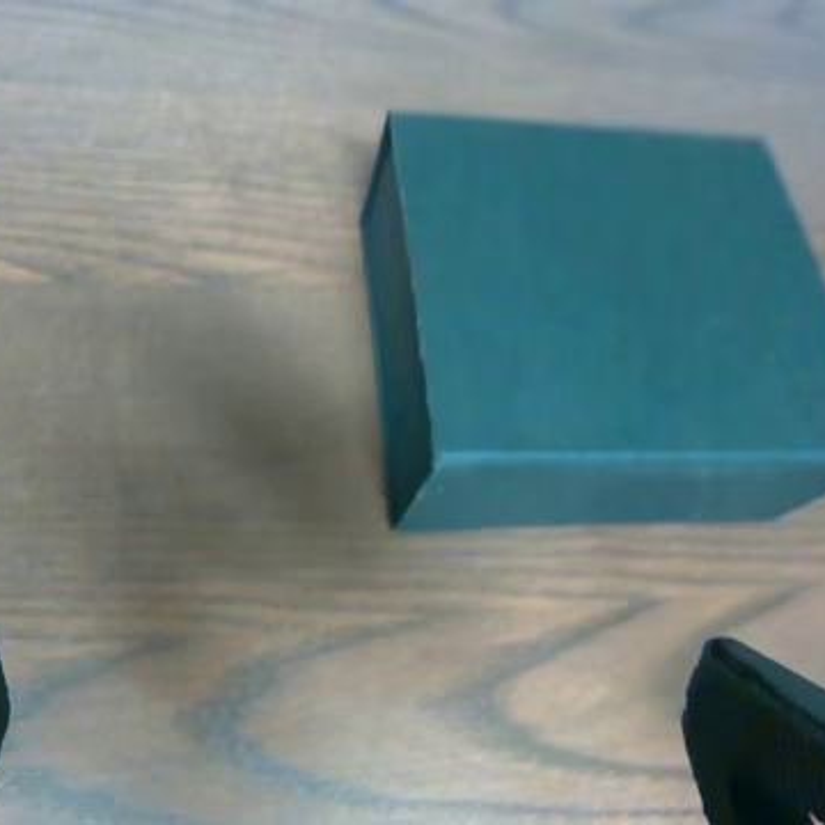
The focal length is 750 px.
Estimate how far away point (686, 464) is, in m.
0.296
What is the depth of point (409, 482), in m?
0.315
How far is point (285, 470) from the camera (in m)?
0.351
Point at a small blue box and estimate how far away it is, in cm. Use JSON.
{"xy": [617, 370], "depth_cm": 30.5}
